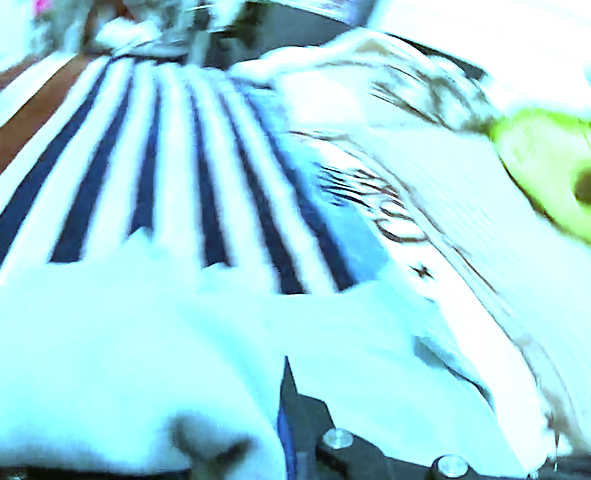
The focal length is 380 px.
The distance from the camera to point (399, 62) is 80 centimeters.
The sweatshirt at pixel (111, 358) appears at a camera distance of 7 centimeters.
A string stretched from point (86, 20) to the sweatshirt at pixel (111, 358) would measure 191 centimeters.
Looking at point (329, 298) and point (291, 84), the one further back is point (291, 84).
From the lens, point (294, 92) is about 86 centimeters away.
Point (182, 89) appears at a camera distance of 83 centimeters.
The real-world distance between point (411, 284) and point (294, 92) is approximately 61 centimeters.
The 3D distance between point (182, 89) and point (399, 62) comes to 51 centimeters.
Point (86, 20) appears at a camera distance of 137 centimeters.
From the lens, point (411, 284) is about 41 centimeters away.
